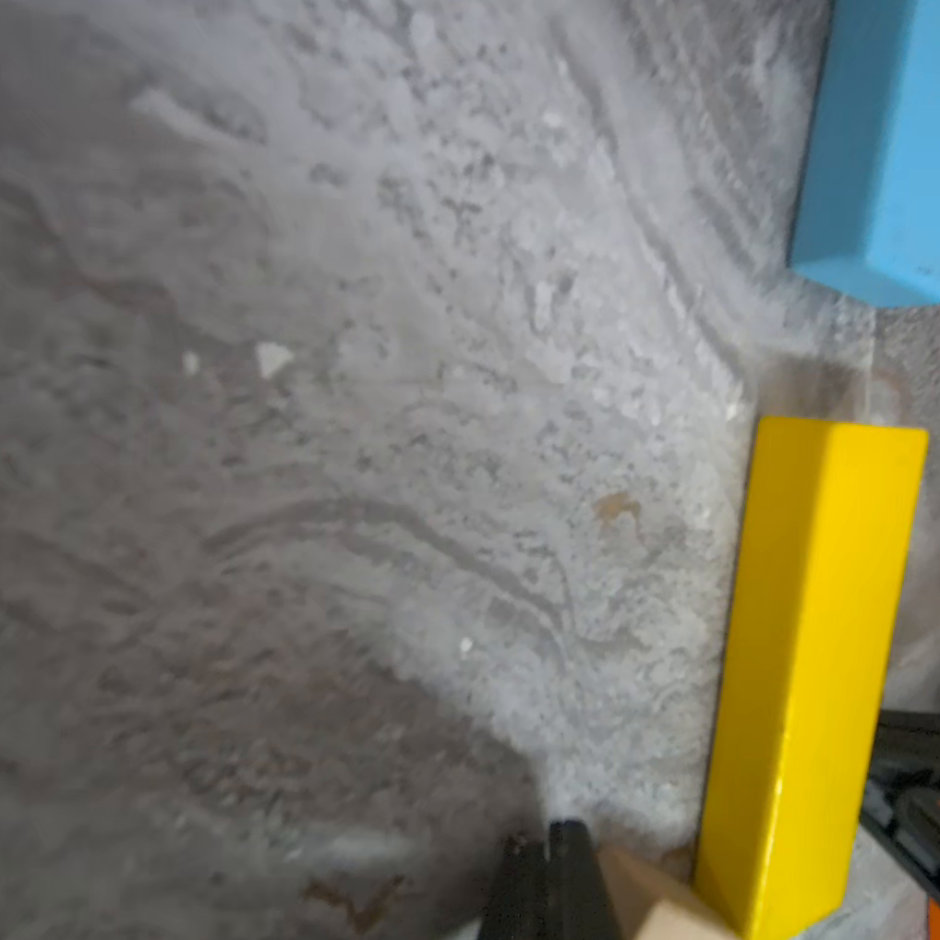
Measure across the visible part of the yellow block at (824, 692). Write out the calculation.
True size ≈ 3.0 cm
Endpoints: (723, 674), (880, 702)
Size in pixels = sqrt((880 - 723)^2 + (702 - 674)^2) = 159 px
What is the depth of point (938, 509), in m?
0.147
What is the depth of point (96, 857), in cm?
6.4
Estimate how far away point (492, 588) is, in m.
0.084
